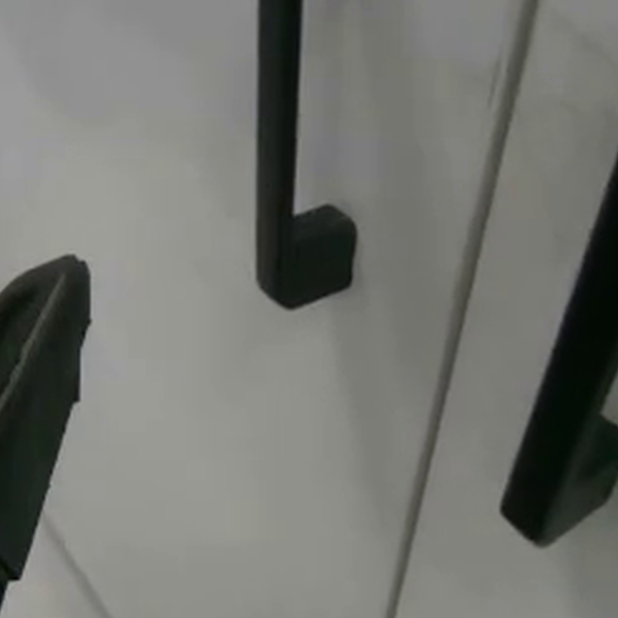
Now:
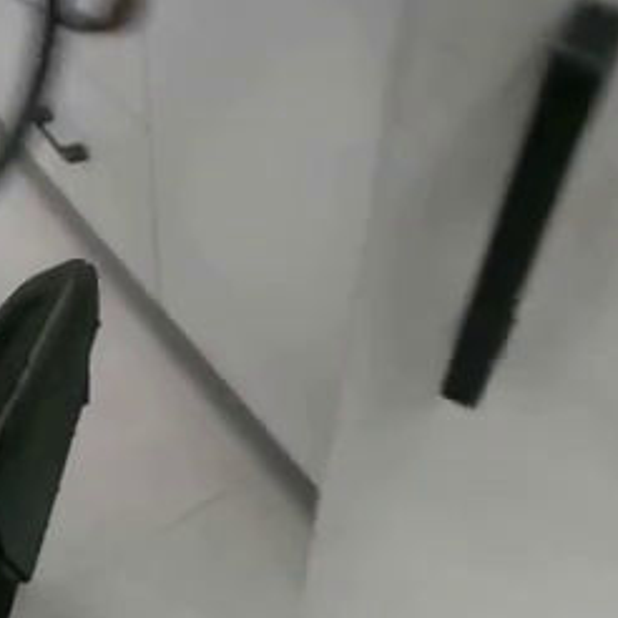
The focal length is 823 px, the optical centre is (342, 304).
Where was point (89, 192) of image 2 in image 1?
out of view
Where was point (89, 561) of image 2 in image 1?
out of view
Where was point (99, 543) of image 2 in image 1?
out of view
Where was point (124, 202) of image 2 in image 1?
out of view
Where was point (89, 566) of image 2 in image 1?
out of view
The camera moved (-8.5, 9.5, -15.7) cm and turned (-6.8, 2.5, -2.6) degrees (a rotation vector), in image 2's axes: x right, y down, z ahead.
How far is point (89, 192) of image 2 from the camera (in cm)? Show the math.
Same point in image 1: out of view, so can't triangulate
Depth ≈ 88.7 cm
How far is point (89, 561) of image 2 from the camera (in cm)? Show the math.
Same point in image 1: out of view, so can't triangulate
Depth ≈ 78.3 cm
